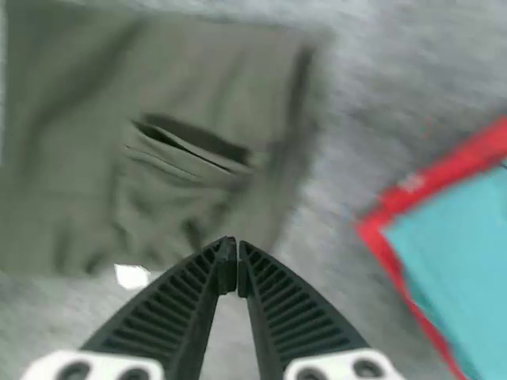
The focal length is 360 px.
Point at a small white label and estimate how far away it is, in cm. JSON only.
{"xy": [131, 275], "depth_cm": 23.5}
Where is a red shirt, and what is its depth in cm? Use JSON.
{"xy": [412, 191], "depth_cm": 20.5}
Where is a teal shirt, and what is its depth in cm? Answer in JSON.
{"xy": [452, 268], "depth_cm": 18.2}
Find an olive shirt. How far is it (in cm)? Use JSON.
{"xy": [119, 157], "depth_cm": 21.8}
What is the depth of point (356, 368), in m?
0.075
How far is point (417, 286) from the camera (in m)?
0.188
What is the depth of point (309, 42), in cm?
22.3
